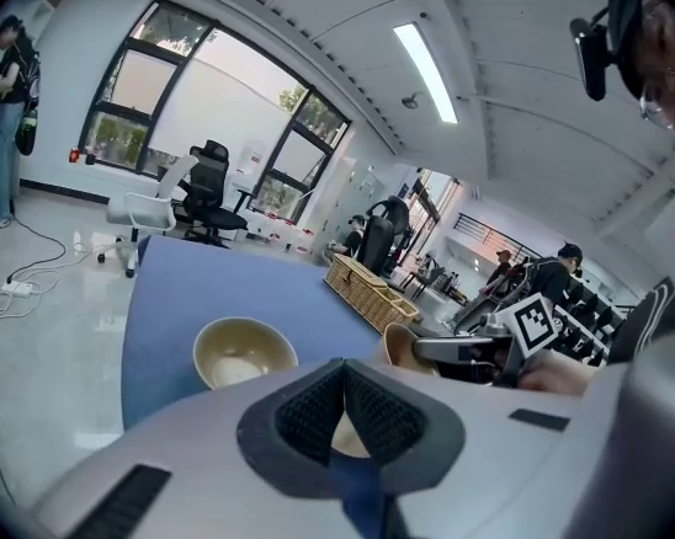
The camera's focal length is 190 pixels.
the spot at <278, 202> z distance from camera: 3.10 m
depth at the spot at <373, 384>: 0.08 m
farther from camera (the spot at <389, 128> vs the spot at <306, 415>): The spot at <389, 128>
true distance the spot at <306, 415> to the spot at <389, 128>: 4.17 m
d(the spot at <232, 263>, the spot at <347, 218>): 2.96 m
